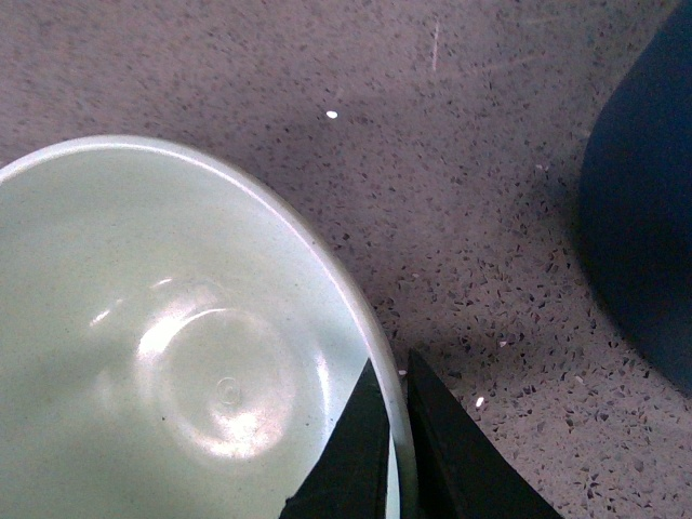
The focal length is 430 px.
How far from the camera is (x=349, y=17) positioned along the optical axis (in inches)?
7.02

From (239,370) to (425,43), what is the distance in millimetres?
142

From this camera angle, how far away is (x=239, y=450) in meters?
0.14

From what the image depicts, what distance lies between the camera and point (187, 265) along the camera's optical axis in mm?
132

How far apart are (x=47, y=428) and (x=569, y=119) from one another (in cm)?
20.2

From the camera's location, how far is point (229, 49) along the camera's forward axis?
7.23 inches

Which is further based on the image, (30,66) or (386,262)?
(30,66)

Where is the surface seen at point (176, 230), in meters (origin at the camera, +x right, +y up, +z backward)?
(-0.047, 0.009, -0.120)

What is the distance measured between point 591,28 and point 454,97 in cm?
5.8

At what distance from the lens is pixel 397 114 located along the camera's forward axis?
166mm

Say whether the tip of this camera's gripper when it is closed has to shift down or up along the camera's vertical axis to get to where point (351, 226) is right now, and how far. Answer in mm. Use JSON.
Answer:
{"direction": "up", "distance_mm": 37}

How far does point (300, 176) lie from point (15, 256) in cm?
9.3

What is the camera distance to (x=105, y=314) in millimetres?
135

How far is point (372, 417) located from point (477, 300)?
8.4 centimetres

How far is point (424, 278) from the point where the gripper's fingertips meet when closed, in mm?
57

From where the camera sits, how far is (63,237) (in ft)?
0.38

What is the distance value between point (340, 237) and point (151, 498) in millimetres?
105

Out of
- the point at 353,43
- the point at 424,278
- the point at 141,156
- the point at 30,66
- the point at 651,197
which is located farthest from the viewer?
the point at 30,66

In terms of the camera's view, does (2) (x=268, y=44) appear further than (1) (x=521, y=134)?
Yes

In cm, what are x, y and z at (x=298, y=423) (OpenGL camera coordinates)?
(-1.5, -4.9, -13.3)

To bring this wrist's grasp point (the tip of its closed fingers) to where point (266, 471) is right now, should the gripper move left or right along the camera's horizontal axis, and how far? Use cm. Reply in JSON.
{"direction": "left", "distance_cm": 3.3}

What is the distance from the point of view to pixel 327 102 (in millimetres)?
171

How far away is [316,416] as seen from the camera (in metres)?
0.13

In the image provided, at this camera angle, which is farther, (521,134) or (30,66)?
(30,66)

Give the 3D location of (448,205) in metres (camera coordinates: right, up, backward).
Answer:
(0.037, 0.021, -0.156)

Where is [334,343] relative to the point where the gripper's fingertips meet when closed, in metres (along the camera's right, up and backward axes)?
(-0.011, 0.000, -0.025)

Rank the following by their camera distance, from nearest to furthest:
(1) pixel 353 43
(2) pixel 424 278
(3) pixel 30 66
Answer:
(2) pixel 424 278 → (1) pixel 353 43 → (3) pixel 30 66
